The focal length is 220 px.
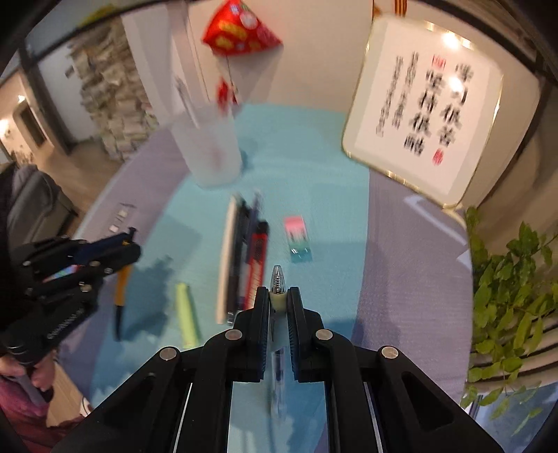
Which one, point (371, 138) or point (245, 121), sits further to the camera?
point (245, 121)

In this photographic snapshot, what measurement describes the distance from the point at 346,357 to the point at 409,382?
26 mm

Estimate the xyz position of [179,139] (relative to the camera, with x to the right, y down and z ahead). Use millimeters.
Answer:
(-108, -109, 201)

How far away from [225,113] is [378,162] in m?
0.205

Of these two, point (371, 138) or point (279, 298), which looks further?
point (371, 138)

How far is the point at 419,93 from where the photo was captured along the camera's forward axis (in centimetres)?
17.8

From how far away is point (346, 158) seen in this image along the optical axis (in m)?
0.281

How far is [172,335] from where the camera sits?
174 mm

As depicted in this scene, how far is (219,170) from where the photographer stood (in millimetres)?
245

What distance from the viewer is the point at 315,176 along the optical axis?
0.871 feet

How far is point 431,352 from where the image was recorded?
0.146 metres

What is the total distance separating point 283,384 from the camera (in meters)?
0.148

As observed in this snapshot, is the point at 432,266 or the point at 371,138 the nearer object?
the point at 432,266

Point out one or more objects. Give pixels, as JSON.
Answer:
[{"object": "clear pen", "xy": [277, 296]}]

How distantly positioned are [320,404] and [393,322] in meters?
0.099

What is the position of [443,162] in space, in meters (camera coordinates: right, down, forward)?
(0.212, -0.097, 0.202)

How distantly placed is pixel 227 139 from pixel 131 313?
22.2 cm

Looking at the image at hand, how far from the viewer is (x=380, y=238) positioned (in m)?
0.214
